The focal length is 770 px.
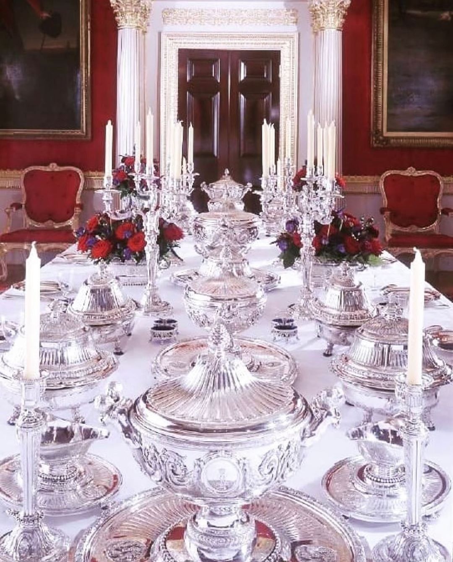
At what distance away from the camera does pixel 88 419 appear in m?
1.60

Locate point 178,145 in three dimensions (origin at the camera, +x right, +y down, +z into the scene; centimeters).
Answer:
(-18, -51, 288)

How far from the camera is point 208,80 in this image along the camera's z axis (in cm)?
774

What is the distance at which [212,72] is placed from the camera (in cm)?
773

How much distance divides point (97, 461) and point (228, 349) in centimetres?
37

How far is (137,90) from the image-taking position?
742 cm

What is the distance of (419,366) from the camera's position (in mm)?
985

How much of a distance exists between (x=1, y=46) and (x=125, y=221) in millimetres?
5296

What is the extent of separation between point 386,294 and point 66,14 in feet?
19.7

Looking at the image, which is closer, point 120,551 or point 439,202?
point 120,551

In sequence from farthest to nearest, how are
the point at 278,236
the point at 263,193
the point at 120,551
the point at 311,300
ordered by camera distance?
1. the point at 263,193
2. the point at 278,236
3. the point at 311,300
4. the point at 120,551

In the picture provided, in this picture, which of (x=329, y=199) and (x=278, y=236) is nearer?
(x=329, y=199)

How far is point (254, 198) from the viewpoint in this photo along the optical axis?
320 inches

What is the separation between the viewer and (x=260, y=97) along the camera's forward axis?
307 inches

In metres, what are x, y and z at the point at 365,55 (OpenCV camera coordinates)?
(1.38, -2.23, 7.65)

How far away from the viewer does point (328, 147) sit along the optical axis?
2629 mm

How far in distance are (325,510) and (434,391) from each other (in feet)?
1.45

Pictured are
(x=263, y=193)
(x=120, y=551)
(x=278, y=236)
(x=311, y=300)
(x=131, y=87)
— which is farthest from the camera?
(x=131, y=87)

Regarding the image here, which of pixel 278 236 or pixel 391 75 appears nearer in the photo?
pixel 278 236

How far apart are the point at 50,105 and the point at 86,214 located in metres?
1.15

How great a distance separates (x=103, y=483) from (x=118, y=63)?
670 cm

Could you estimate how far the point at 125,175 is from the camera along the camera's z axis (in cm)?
350

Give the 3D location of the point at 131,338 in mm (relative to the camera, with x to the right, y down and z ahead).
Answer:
(-279, 167, 2260)
